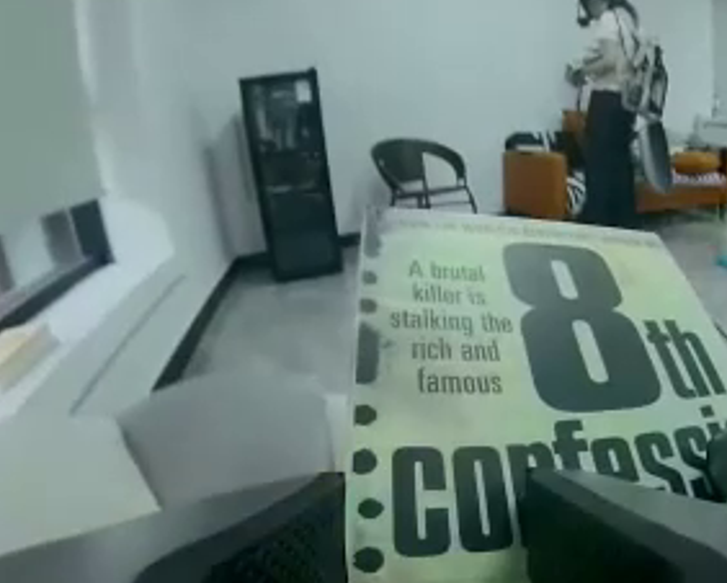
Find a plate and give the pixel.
plate not visible
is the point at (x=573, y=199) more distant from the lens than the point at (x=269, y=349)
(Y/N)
Y
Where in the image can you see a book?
(x=519, y=390)
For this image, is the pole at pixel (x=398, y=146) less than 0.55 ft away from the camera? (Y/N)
pole not found
